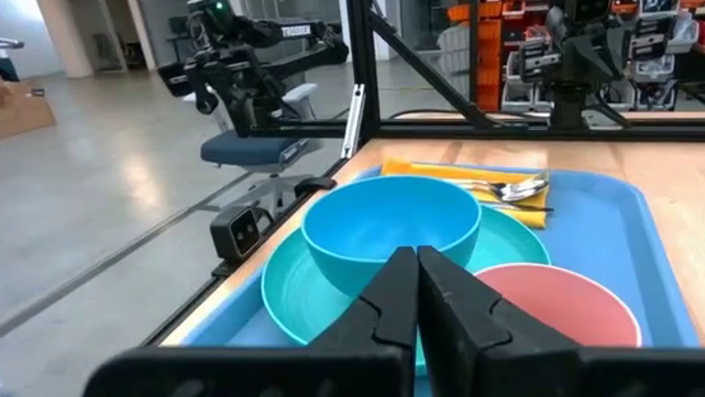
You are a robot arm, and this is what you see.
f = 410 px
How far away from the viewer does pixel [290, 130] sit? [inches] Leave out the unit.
34.7
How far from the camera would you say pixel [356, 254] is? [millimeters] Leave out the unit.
379
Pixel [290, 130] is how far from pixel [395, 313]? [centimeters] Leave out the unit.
84.2
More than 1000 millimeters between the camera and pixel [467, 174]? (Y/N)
N.
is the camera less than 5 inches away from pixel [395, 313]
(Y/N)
Y.
